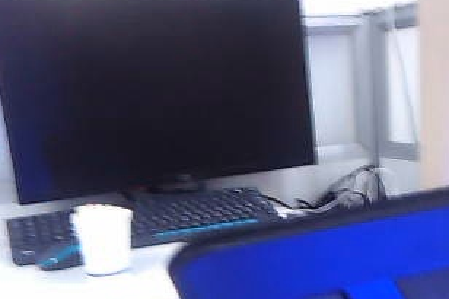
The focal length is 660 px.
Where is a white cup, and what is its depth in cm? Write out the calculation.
Pixel: (102, 237)
Edges: (102, 204), (102, 274)
Size in the image = 274 - 204 = 70 px
Actual size ≈ 10.2 cm
Distance = focal length * actual size / size in the image = 660 * 10.2 / 70 = 96.2 cm
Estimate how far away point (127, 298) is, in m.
0.874
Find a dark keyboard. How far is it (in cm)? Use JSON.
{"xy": [155, 220], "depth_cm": 115.9}
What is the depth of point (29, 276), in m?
1.005
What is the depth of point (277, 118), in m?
1.324
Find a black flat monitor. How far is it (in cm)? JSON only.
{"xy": [149, 91], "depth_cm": 121.5}
